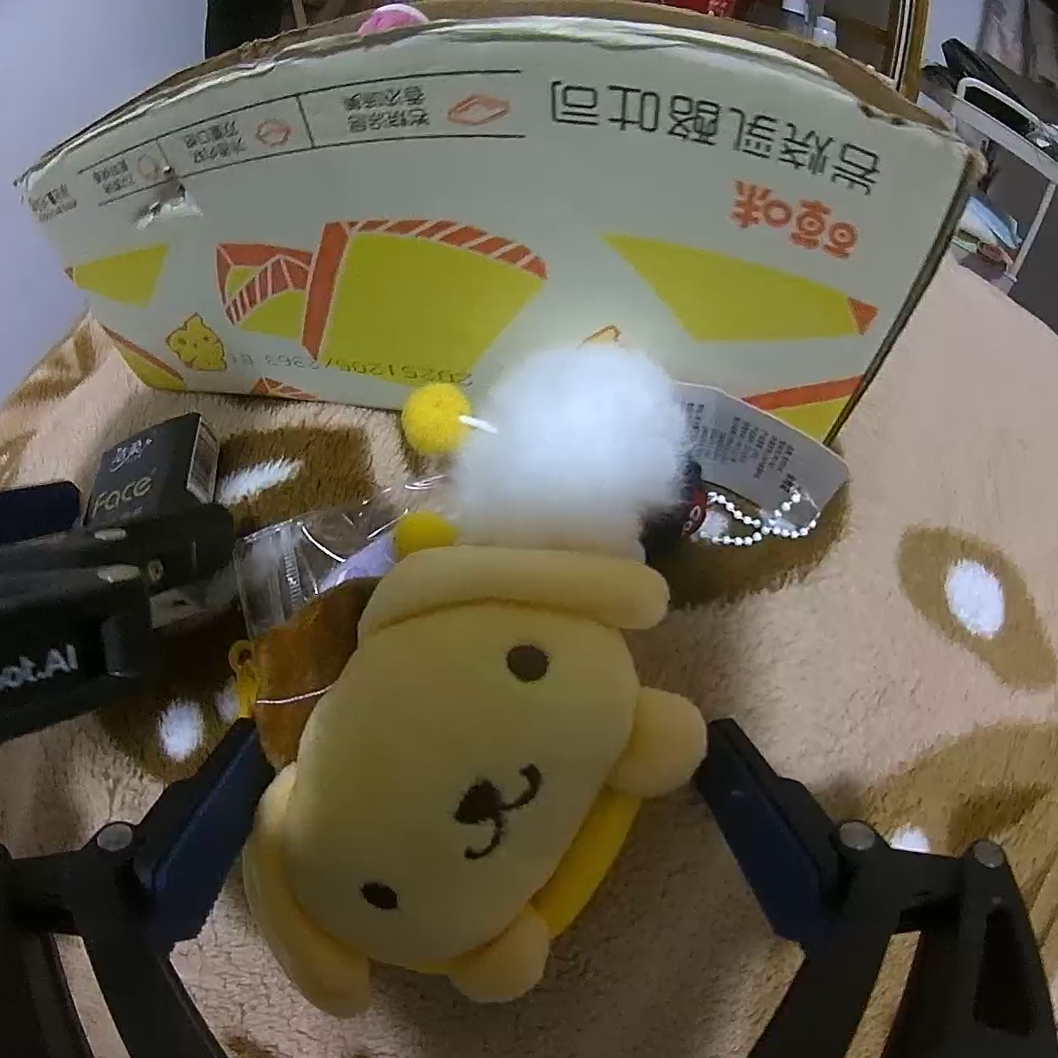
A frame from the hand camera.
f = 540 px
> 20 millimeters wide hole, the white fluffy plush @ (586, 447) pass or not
nope
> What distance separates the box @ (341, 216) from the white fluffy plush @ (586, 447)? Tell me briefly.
73 millimeters
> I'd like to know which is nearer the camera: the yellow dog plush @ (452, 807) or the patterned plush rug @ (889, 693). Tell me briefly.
Closer: the yellow dog plush
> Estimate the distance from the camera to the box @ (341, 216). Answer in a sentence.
Its depth is about 94 millimeters.
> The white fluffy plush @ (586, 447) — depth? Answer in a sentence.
It's 96 millimeters away.
